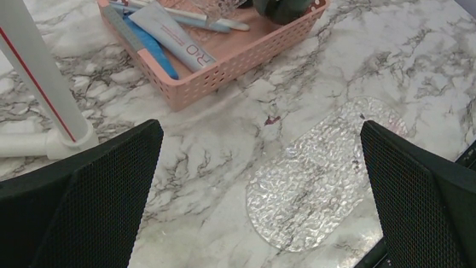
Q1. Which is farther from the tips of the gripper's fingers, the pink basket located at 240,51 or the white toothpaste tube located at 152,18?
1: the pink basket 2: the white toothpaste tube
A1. 2

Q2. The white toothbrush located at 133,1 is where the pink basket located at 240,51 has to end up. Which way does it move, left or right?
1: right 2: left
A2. 2

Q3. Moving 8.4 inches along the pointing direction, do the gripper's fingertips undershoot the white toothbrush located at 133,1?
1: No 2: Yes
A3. 2

